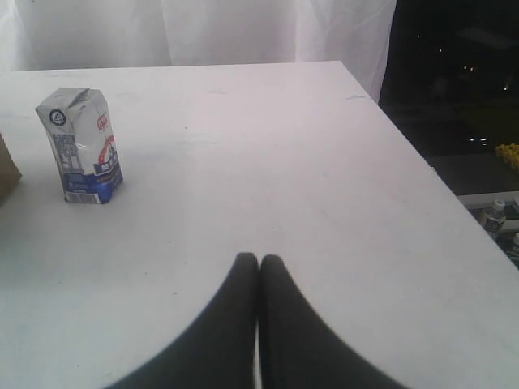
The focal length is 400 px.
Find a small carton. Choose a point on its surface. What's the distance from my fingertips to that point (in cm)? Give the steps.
Where the fingertips would meet: at (256, 281), depth ≈ 12.0 cm
Small carton: at (75, 117), depth ≈ 34.3 cm
Ahead = object depth − fingertip depth = 34.3 − 12.0 = 22.3 cm
Right of the fingertips ≈ -15.6 cm
Down from the fingertips ≈ -8.2 cm
Distance = √(ahead² + right² + down²) = √(22.3² + (-15.6)² + (-8.2)²) = 28.4 cm
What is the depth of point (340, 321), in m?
0.285
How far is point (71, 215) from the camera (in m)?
0.386
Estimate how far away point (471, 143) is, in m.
2.383
